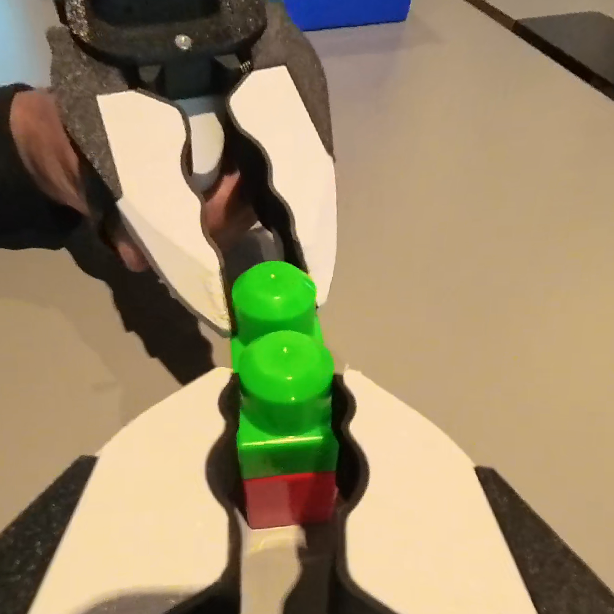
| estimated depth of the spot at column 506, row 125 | 421 mm |
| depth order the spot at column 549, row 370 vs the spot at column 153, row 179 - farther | the spot at column 549, row 370 |
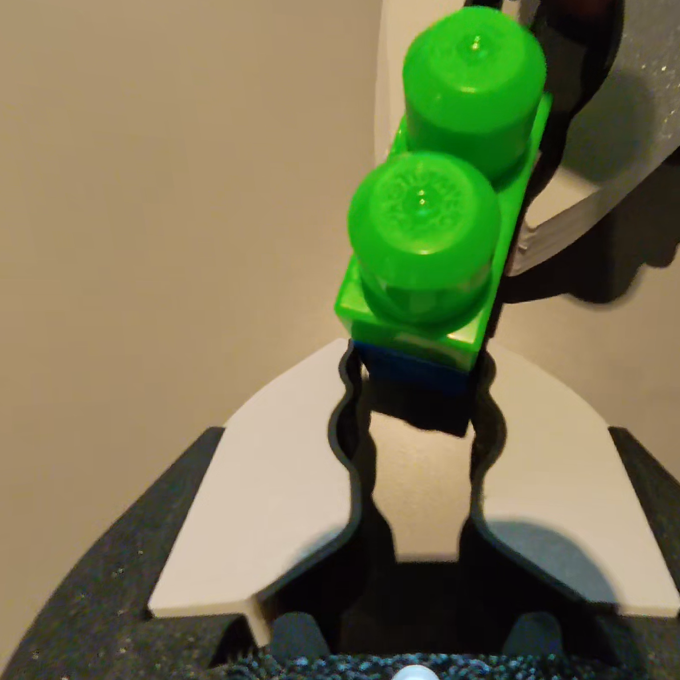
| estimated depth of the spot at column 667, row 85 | 96 mm |
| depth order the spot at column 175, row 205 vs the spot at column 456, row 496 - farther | the spot at column 175, row 205 |
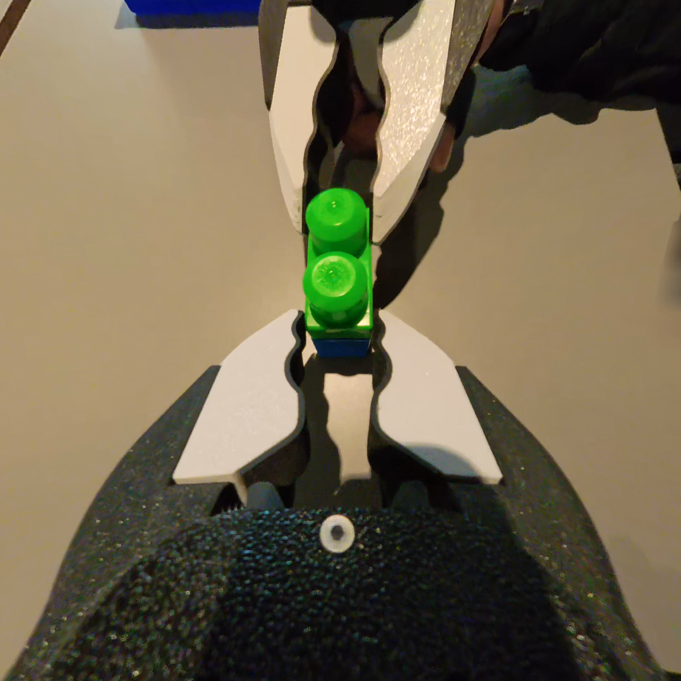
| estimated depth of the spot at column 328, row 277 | 113 mm |
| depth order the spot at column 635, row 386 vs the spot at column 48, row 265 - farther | the spot at column 48, row 265 |
